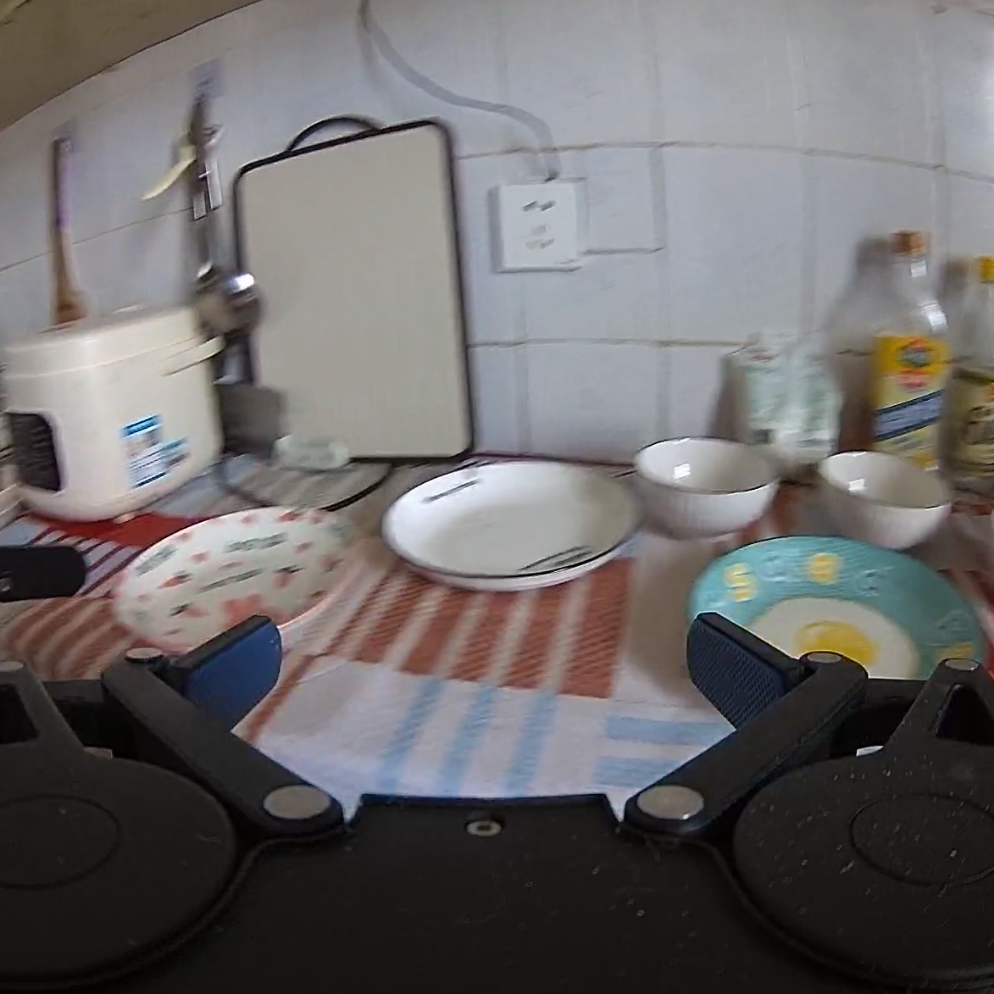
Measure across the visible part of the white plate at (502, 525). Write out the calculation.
True span ≈ 19.9 cm
Opposite edges: (382, 526), (636, 526)
Span in the image = 636 - 382 = 254 px
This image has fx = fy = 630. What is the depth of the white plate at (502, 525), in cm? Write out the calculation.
Distance from the camera = focal length × true span / span in the image = 630 × 19.9 / 254 = 49.4 cm
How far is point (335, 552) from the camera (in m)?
0.490
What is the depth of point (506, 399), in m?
0.694
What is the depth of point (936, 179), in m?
0.460
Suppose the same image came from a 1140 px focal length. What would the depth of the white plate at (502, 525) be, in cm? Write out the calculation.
Distance from the camera = focal length × true span / span in the image = 1140 × 19.9 / 254 = 89.3 cm
